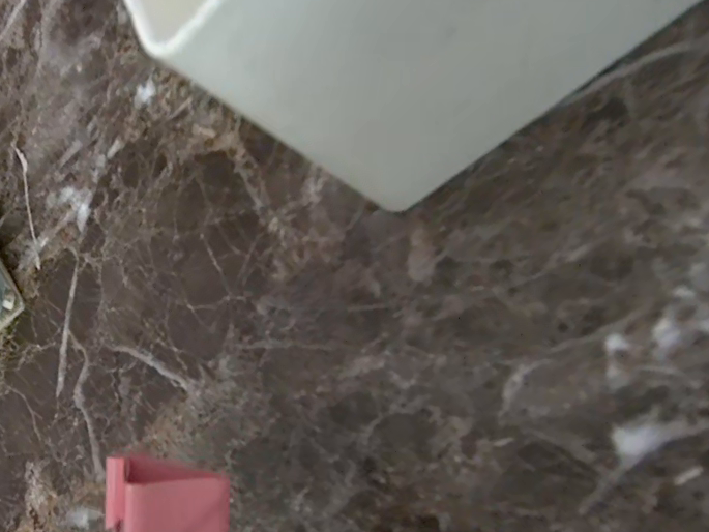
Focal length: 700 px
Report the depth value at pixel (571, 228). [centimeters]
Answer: 16.8
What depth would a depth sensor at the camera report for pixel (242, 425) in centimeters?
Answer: 18.9
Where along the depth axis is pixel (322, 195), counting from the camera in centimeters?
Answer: 19.4
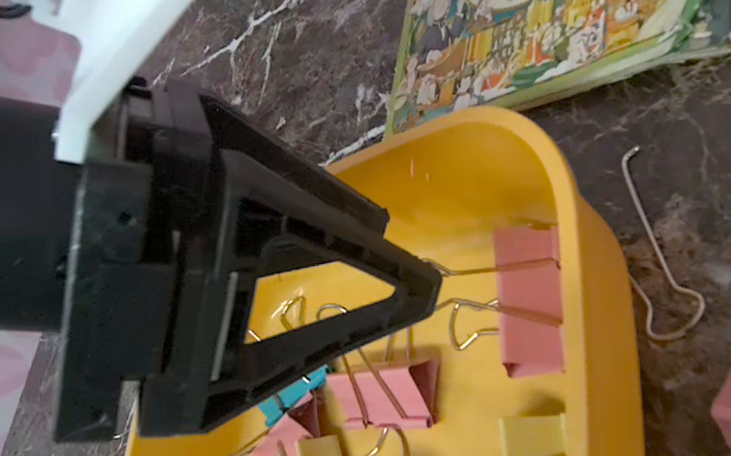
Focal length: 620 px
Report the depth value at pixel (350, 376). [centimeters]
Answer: 27.2
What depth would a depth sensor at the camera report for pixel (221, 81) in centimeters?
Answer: 54.7
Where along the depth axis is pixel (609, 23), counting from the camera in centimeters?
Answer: 24.5
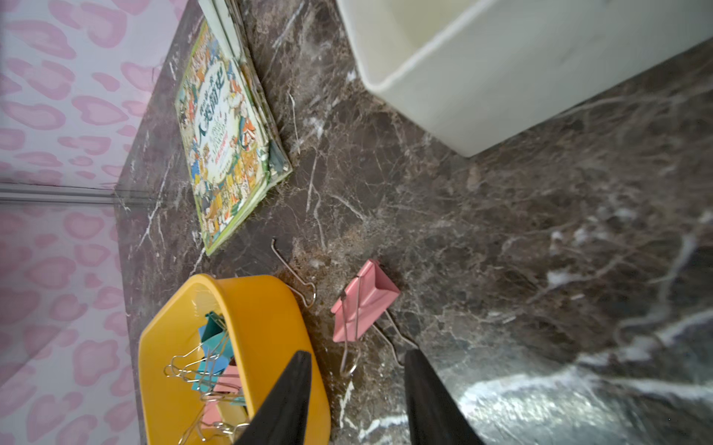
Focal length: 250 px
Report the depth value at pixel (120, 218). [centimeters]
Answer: 62.1
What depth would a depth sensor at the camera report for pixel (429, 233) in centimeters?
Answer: 14.5
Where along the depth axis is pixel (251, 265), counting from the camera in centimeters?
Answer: 26.0
